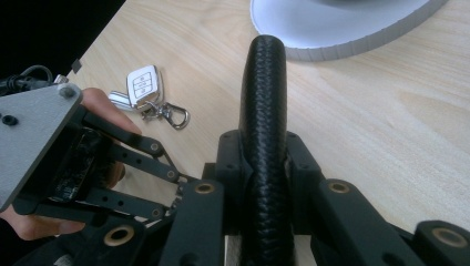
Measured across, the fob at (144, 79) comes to 1.5 inches.
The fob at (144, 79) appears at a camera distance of 11.2 inches.
